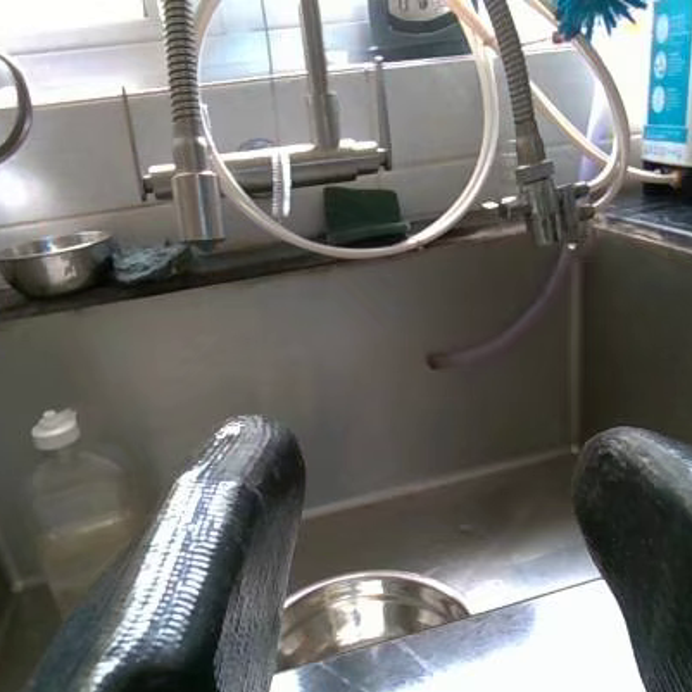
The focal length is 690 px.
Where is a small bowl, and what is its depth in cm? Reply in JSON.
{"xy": [52, 266], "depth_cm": 49.0}
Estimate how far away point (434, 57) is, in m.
0.597
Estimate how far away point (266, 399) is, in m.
0.576
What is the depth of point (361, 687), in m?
0.143
